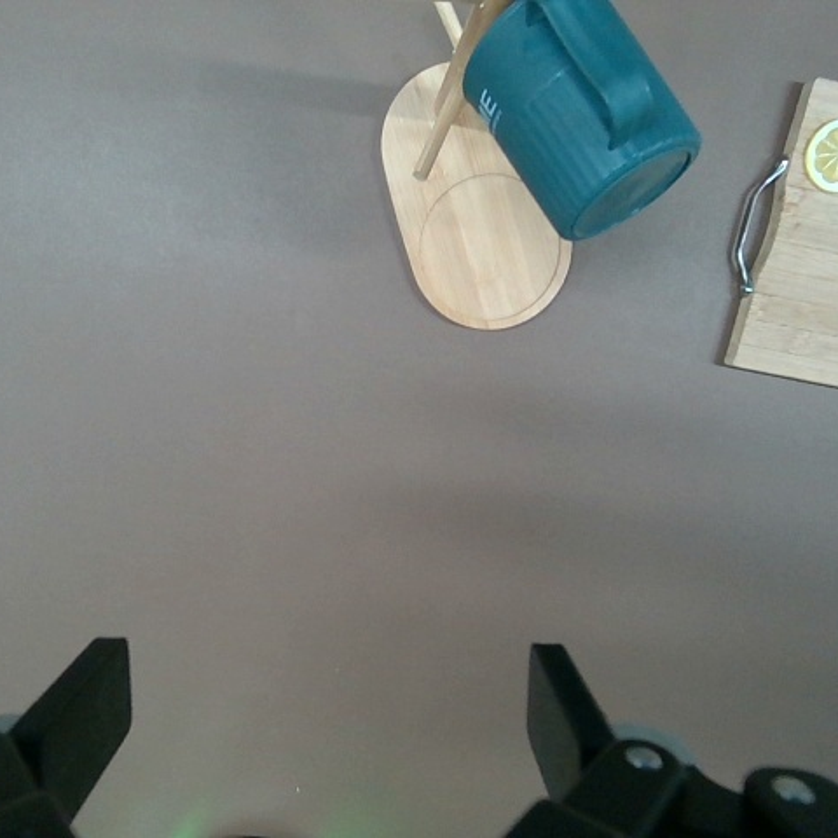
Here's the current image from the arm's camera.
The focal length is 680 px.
Query: For alignment with the cup at <587, 112>, how should the TCP move across and up or down in its own frame? Roughly is fine.
Result: Right 106 millimeters and up 191 millimeters
Query: how much further forward from the jaw tips to the cup at <587, 112>
Roughly is fine.
Result: 157 millimeters
